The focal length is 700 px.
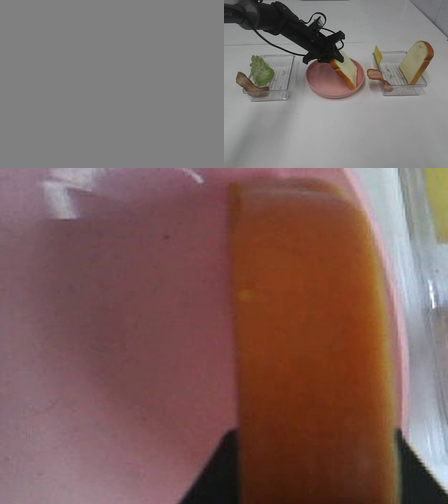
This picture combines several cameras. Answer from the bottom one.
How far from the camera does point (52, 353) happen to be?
0.585 ft

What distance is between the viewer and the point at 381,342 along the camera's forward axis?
0.084 metres

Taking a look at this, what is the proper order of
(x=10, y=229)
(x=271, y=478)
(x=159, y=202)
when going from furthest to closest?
(x=159, y=202) > (x=10, y=229) > (x=271, y=478)

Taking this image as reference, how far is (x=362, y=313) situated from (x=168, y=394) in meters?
0.120

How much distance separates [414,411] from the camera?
0.883 ft

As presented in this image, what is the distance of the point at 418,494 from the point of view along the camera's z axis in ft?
0.302

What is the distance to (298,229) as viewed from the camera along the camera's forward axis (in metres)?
0.088

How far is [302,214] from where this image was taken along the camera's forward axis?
91 mm

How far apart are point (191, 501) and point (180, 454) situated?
108 millimetres

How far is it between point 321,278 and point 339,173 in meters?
0.117

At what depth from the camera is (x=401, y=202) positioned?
0.260 meters

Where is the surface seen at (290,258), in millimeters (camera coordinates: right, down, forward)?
(8, -9, 86)

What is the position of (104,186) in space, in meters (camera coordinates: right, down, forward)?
(-0.030, -0.038, 0.182)

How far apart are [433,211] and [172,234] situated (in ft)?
0.366

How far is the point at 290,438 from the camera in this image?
0.081 meters

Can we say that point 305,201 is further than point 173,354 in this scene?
No

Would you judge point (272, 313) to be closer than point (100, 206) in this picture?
Yes

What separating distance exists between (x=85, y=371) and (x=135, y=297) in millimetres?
23

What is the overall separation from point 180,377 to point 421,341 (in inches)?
4.43

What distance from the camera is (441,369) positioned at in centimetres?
27.4

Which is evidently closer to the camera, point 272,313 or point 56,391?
point 272,313

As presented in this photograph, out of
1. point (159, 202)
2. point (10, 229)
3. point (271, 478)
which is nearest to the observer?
point (271, 478)

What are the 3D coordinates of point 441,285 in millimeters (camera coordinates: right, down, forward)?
(83, -19, 262)
